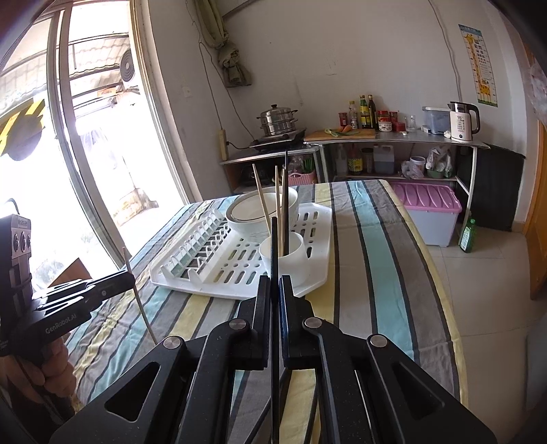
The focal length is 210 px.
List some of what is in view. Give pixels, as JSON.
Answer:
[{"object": "black chopstick", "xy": [274, 252]}]

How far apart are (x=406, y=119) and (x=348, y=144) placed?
0.491 meters

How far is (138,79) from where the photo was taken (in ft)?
3.041

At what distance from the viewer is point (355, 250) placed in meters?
0.354

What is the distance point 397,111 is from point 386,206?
1.227 m

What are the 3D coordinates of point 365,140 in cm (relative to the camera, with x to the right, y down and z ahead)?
(51.1, -48.7, 99.7)

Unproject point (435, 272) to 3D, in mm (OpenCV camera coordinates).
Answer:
(259, 68, 254)

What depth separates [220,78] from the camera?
1327 mm

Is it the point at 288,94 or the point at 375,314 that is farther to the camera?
the point at 288,94

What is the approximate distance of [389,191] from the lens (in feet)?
1.645

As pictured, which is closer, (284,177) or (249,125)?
(284,177)

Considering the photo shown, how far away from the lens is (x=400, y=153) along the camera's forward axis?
127.3 cm

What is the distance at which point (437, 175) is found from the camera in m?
1.106

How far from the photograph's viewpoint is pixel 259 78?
140.3cm

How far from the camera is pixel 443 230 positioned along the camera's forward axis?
100.5 cm

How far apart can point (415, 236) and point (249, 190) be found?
135.1 cm

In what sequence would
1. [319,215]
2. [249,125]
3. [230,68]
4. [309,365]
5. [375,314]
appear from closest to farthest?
[309,365]
[375,314]
[319,215]
[230,68]
[249,125]

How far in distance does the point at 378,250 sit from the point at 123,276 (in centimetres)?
37.4
